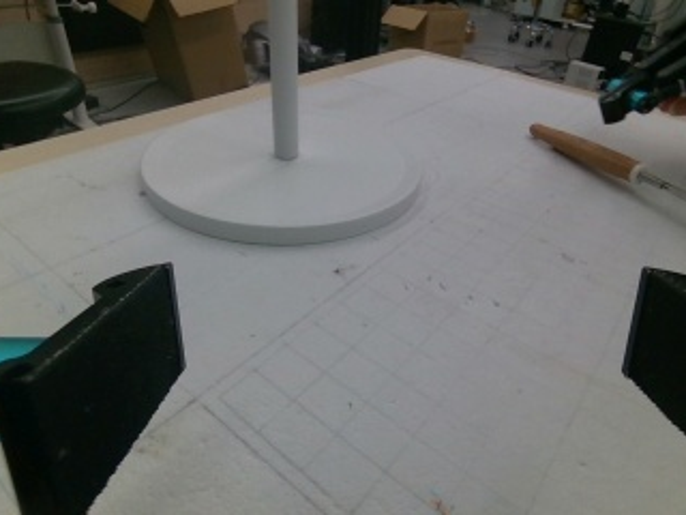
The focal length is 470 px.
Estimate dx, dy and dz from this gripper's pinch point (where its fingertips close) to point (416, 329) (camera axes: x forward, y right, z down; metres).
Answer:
(0.117, 0.024, 0.028)

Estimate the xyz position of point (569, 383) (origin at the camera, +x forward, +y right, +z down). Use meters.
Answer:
(0.208, 0.103, 0.057)

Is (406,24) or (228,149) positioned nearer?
(228,149)

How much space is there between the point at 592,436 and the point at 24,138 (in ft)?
4.078

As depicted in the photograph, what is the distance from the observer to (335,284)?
25.4 centimetres

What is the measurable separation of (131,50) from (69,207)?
2.593m

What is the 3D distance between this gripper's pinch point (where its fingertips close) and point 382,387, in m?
0.100

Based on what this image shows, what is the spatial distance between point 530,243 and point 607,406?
0.126m

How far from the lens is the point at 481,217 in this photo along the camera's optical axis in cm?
32.3

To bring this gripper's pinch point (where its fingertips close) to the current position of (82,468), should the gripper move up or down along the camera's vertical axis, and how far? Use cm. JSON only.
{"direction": "down", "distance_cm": 2.1}

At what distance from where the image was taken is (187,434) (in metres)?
0.177

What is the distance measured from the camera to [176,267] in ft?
0.849

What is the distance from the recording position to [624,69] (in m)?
2.800

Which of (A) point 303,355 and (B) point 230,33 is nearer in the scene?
(A) point 303,355

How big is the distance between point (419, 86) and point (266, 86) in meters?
0.184

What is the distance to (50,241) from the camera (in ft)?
0.889

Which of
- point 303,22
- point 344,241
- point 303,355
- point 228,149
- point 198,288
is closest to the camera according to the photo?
point 303,355

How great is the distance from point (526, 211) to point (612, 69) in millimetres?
3165

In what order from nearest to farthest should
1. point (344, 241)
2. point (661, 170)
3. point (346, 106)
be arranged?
1. point (344, 241)
2. point (661, 170)
3. point (346, 106)

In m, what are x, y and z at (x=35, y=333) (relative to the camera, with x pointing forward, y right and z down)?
(0.214, -0.140, 0.035)

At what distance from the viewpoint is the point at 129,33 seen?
96.84 inches

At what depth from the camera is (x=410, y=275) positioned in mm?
266

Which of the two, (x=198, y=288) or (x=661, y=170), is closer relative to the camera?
(x=198, y=288)

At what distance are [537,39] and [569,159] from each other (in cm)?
426.0

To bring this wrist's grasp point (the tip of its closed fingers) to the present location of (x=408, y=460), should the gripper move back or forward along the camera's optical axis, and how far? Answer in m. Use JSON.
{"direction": "forward", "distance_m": 0.060}

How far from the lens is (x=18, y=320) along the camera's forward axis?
22.0 cm

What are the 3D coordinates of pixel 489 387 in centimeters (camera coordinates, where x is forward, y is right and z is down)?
(20.3, 6.5, 5.7)
